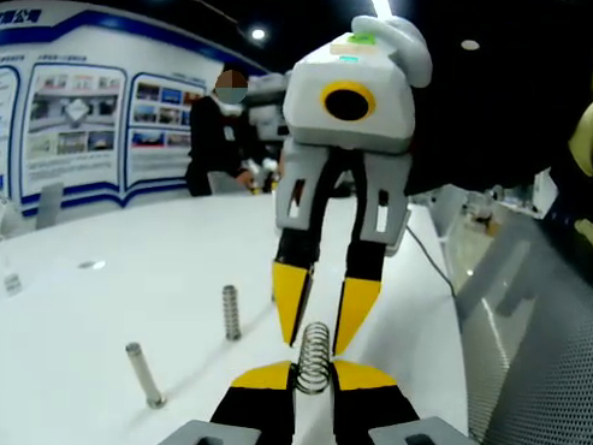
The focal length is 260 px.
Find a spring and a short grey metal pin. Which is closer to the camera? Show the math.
Spring: pixel (313, 368), depth ~ 10.1 cm
Short grey metal pin: pixel (154, 401), depth ~ 13.9 cm
Comparison: 10.1 < 13.9
Closer to the camera: spring
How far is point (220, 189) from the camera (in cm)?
142.4
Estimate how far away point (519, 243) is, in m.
0.259
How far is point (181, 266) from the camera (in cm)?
40.5
